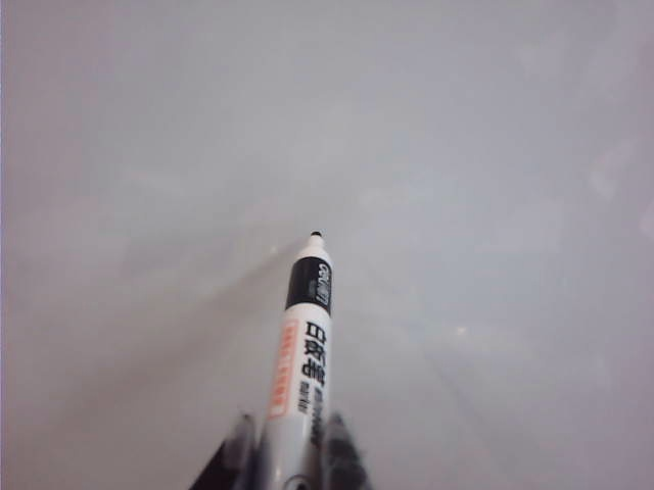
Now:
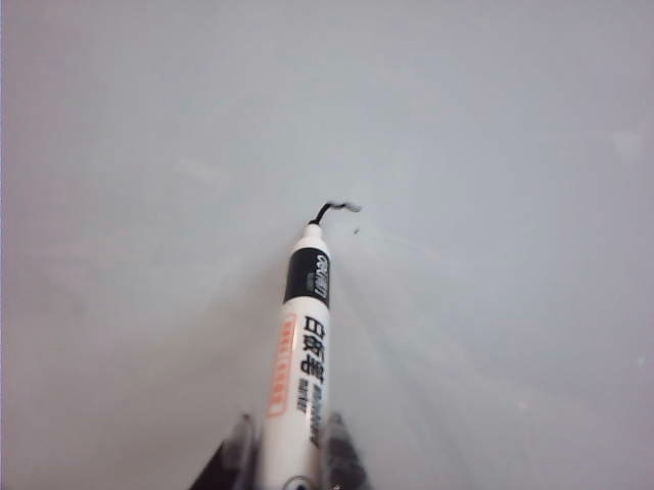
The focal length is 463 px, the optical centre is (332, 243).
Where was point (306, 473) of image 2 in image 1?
moved
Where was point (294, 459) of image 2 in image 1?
moved
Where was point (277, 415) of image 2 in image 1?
moved
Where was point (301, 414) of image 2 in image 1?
moved
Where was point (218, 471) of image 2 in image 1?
on the gripper
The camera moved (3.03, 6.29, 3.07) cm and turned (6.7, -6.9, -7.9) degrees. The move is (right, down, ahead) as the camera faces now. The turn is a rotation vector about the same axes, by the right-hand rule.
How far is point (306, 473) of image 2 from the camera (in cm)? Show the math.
In image 1: it moved, so can't triangulate
Depth by eye: about 8.8 cm
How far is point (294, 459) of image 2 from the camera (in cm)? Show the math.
In image 1: it moved, so can't triangulate
Depth by eye: about 9.1 cm
